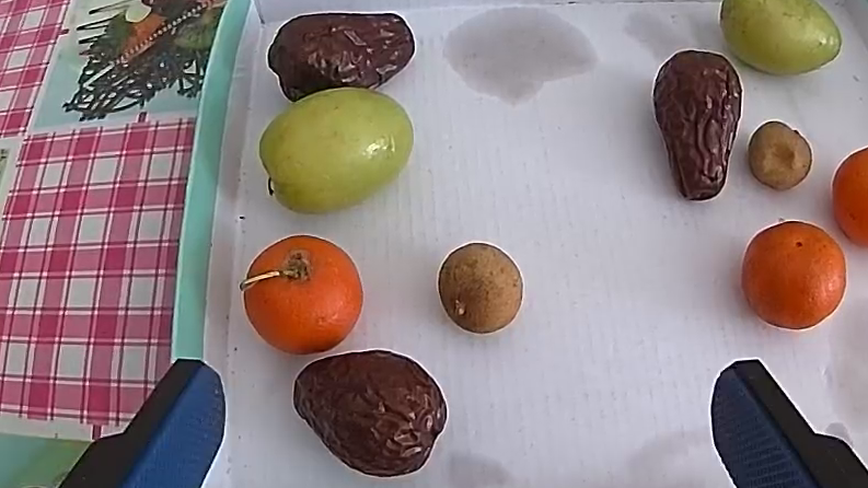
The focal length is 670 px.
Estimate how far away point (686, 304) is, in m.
0.204
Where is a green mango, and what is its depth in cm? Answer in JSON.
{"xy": [773, 23], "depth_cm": 23.4}
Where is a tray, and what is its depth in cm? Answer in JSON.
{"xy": [573, 467], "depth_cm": 17.9}
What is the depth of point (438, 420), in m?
0.167
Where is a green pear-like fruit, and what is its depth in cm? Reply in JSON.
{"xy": [335, 147], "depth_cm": 19.5}
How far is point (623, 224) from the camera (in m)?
0.219
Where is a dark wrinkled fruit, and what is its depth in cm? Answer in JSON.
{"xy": [371, 408], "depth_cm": 16.1}
